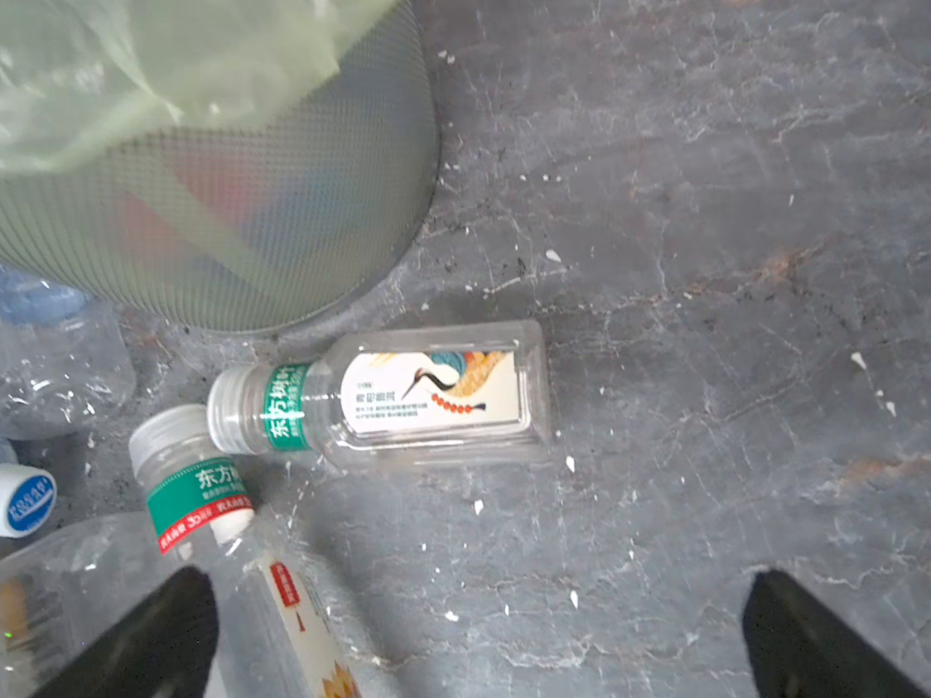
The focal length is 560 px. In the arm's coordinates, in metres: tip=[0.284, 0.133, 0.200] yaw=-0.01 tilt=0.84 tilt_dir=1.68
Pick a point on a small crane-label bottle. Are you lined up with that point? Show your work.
Small crane-label bottle: at (427, 393)
Going straight down, the gripper lands at: (527, 533)
Offset right in the image ≈ -0.039 m
Offset up in the image ≈ 0.055 m
Image right, in the arm's axes = (cos(yaw), sin(yaw)) = (cos(-0.01), sin(-0.01)) = (1.000, -0.010)
Image up, in the arm's axes = (-sin(yaw), cos(yaw)) = (0.010, 1.000)
Move = offset right × image right + offset up × image up = -0.039 × (1.000, -0.010) + 0.055 × (0.010, 1.000) = (-0.038, 0.055) m
Goal = tip + move = (0.284, 0.133) + (-0.038, 0.055) = (0.246, 0.188) m
Distance to move = √((-0.038)² + 0.055²) = 0.067 m
Lined up (within 0.02 m)? 0.067 ≥ 0.02, so no
